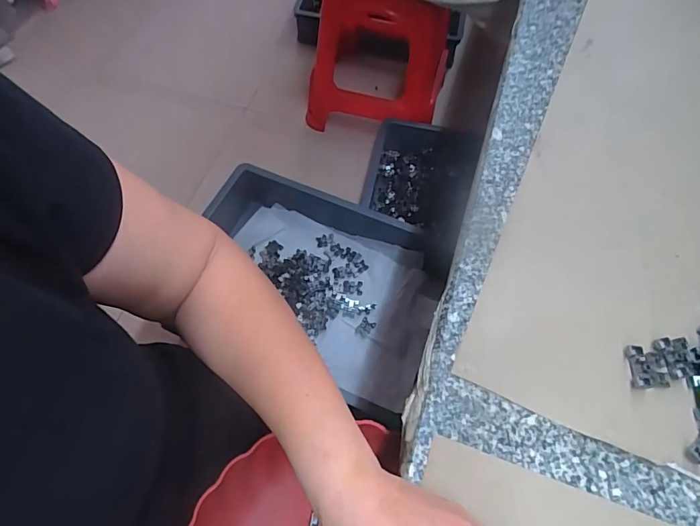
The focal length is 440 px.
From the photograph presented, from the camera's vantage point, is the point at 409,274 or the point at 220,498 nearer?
the point at 220,498

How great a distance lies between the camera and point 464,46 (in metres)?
1.521

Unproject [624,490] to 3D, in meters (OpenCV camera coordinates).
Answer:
(0.194, 0.161, 0.309)

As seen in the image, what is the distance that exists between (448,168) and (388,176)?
0.628 ft

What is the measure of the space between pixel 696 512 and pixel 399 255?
828 millimetres

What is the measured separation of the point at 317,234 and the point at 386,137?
507 mm

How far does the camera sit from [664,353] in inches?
13.81

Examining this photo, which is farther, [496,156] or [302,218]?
[302,218]

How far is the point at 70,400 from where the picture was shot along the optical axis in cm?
20.7

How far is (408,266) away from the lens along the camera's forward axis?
3.597ft

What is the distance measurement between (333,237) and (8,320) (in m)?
0.982

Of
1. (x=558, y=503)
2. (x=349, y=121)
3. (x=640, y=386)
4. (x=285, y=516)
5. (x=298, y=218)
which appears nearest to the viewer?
(x=558, y=503)

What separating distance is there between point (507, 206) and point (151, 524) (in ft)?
1.323

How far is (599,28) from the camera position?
0.542 m

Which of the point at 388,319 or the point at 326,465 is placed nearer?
the point at 326,465

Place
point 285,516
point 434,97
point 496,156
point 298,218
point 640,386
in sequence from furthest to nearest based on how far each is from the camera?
point 434,97, point 298,218, point 496,156, point 285,516, point 640,386

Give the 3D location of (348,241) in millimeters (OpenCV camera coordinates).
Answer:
(-4, -57, 1146)

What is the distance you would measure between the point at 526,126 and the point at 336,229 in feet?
2.375

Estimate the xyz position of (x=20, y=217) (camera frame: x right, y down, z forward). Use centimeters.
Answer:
(-13.7, -1.9, 18.1)

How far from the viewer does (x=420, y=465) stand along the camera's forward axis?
0.308 metres

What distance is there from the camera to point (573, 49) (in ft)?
1.742

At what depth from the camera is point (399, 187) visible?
4.432 feet

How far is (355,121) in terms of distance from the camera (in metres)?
1.563
